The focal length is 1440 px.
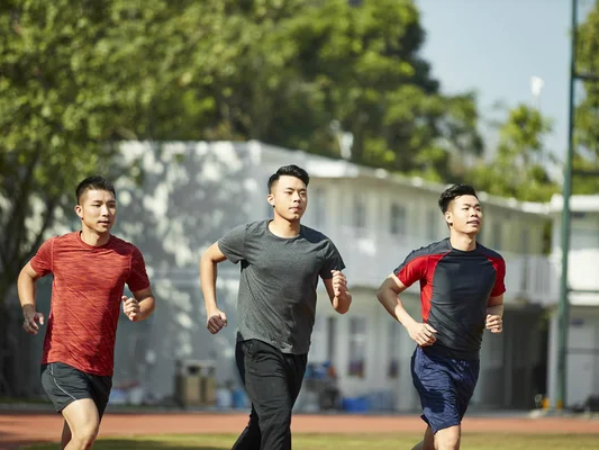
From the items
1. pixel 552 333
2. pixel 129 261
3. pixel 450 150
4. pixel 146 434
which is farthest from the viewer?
pixel 450 150

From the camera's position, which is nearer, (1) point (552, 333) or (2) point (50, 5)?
(2) point (50, 5)

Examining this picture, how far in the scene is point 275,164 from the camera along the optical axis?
4097 centimetres

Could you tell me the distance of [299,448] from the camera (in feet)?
58.7

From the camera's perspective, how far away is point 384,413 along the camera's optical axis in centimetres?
3761

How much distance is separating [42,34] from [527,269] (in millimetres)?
24032

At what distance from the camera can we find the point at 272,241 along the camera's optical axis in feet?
31.2

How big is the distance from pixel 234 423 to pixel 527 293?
2507 cm

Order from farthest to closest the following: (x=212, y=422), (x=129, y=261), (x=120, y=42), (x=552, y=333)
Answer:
(x=552, y=333) > (x=120, y=42) > (x=212, y=422) > (x=129, y=261)

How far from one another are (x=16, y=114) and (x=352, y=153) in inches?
1483

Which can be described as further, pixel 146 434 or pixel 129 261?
pixel 146 434

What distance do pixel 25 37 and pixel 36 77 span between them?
150cm

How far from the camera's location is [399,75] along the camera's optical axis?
6854 cm

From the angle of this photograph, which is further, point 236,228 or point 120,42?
point 120,42

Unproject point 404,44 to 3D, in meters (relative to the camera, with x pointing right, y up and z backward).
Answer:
(5.30, 9.15, -72.91)

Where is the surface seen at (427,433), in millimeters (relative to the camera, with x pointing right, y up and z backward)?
(878, -1428, -9847)

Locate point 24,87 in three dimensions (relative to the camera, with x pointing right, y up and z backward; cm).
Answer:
(-616, 308, -3219)

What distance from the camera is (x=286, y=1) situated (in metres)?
43.2

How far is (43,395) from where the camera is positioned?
38.8 meters

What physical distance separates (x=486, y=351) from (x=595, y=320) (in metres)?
4.31

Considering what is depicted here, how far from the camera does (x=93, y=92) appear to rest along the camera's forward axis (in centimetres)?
3237

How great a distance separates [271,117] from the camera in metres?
62.9

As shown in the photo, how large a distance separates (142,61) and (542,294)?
21.3 meters
